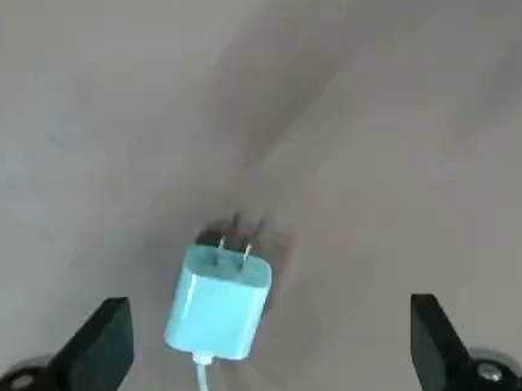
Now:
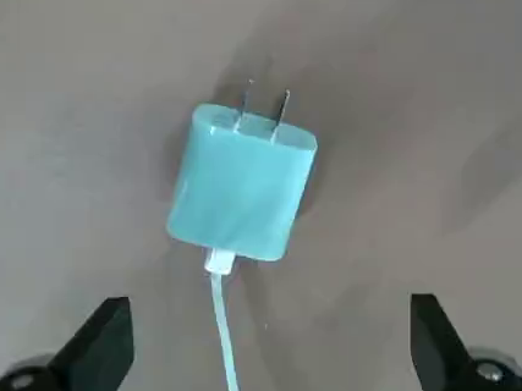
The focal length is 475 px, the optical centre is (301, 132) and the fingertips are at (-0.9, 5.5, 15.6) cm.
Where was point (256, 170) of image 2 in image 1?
[225, 304]
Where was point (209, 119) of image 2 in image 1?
[195, 265]
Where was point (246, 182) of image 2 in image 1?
[220, 312]
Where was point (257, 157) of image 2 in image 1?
[227, 295]
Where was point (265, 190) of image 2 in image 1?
[232, 318]
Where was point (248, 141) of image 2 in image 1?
[222, 284]
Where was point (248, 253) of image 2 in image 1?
[222, 355]
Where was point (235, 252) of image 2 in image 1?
[212, 354]
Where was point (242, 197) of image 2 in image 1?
[217, 321]
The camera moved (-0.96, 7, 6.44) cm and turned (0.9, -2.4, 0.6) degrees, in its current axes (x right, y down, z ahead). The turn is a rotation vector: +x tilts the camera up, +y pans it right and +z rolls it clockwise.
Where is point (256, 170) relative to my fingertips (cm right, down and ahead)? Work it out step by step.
Match in image 1: (225, 304)
Lens distortion: small
Without the rotation = (225, 304) rotated by (-0.9, 2.4, -0.6) degrees = (247, 312)
Shift in y = 312 − 170 = 142 px
Pixels from centre = 312 − 132 = 180 px
Depth = (focal length × move down − pixels from centre × move ahead) / shift = (475 × 7 − 180 × 6.44) / 142 = (3325 − 1159.2) / 142 = 2165.8 / 142 = 15.3 cm
Right of the camera = (x − centre x) × depth / focal length = (256 − 301) × 15.3 / 475 = -1.4 cm
Down from the camera = (y − centre y) × depth / focal length = (170 − 132) × 15.3 / 475 = 1.2 cm
From the fingertips = (right, down, depth) − fingertips = (-1.4, 1.2, 15.3) − (-0.9, 5.5, 15.6) = (-0.5, -4.3, -0.3) cm
Between the fingers? no
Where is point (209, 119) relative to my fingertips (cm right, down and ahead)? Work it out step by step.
Match in image 1: (195, 265)
Lens distortion: small
Without the rotation = (195, 265) rotated by (-0.9, 2.4, -0.6) degrees = (217, 273)
Shift in y = 273 − 119 = 154 px
Pixels from centre = 273 − 132 = 141 px
Depth = (focal length × move down − pixels from centre × move ahead) / shift = (475 × 7 − 141 × 6.44) / 154 = (3325 − 908.04) / 154 = 2416.96 / 154 = 15.7 cm
Right of the camera = (x − centre x) × depth / focal length = (209 − 301) × 15.7 / 475 = -3.0 cm
Down from the camera = (y − centre y) × depth / focal length = (119 − 132) × 15.7 / 475 = -0.4 cm
From the fingertips = (right, down, depth) − fingertips = (-3.0, -0.4, 15.7) − (-0.9, 5.5, 15.6) = (-2.1, -5.9, 0.1) cm
Between the fingers? no
